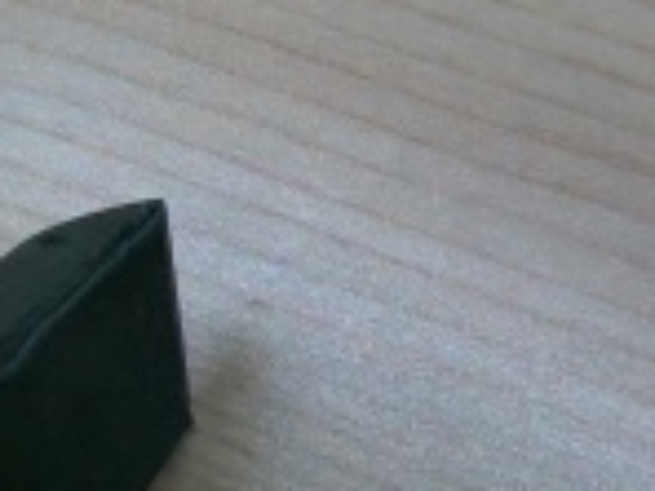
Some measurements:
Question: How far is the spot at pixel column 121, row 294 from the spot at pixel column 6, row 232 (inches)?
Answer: 1.9 inches

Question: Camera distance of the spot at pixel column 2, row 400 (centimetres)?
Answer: 6.8 centimetres

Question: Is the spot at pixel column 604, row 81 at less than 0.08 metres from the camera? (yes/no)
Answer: No

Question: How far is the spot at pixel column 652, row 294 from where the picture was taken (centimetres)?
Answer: 10.3 centimetres

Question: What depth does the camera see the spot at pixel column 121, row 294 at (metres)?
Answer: 0.080 metres

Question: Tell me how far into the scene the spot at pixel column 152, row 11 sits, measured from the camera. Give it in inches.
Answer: 5.1 inches

